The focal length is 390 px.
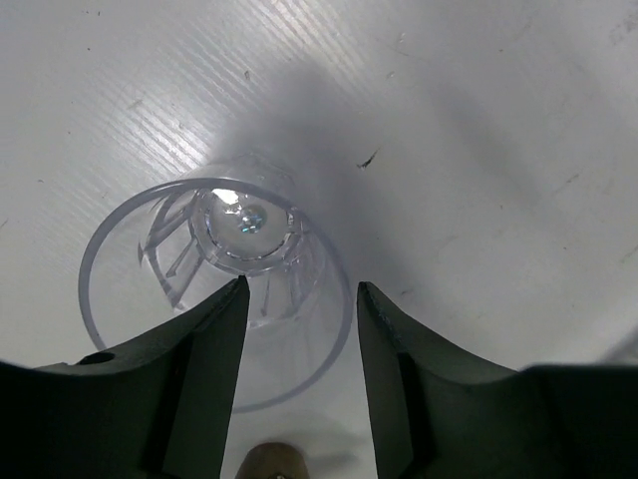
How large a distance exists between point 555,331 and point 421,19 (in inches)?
7.85

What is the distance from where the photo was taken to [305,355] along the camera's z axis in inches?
9.40

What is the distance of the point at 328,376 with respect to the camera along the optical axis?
9.67 inches

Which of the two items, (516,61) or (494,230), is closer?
(516,61)

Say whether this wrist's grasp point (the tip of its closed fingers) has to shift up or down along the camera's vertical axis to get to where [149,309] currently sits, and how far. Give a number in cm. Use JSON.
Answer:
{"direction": "down", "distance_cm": 2.1}

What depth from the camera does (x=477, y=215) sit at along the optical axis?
21.0cm

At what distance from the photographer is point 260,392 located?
24.8cm

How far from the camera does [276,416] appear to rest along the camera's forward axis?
10.08 inches

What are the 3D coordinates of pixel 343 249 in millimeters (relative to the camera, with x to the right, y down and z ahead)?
(14, 4, 213)

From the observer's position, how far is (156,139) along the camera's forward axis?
0.610ft

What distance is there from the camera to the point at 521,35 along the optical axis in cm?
17.8

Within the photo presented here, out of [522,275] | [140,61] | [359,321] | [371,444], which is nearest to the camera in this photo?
[359,321]

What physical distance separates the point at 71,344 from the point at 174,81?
0.163m

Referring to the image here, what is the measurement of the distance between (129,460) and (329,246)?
0.156 m

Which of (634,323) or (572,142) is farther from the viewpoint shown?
(634,323)

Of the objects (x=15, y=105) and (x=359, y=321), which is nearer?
(x=359, y=321)

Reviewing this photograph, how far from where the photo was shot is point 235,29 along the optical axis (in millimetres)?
171

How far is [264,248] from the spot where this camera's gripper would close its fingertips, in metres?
0.067

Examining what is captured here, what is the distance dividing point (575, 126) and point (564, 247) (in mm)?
68

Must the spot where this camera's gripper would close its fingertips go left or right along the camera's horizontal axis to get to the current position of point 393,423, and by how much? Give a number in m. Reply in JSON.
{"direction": "right", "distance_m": 0.021}

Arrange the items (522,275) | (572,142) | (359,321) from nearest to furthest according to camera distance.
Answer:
(359,321)
(572,142)
(522,275)

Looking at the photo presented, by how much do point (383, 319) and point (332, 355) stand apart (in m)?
0.147

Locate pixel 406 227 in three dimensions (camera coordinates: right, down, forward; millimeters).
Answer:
(48, -8, 211)

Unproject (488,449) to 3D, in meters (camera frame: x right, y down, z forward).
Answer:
(0.019, 0.023, 0.043)

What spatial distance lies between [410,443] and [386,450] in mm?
27

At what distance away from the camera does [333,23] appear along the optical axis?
0.564 feet

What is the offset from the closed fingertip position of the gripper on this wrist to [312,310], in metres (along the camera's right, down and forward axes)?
(0.003, 0.022, 0.078)
